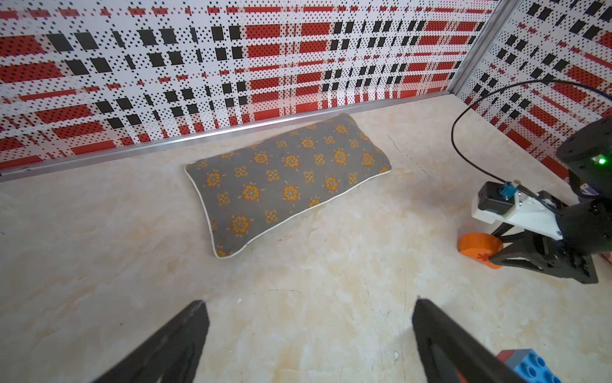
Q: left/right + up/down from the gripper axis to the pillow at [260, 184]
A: left: 7.8 centimetres; down: 6.0 centimetres
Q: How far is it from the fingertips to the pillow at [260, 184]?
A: approx. 26.7 centimetres
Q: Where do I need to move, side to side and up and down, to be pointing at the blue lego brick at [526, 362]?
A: right: 21.7 centimetres; down: 15.4 centimetres
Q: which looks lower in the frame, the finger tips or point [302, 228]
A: the finger tips
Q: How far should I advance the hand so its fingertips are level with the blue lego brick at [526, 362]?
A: approx. 5.6 centimetres
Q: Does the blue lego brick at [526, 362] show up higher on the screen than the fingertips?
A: no
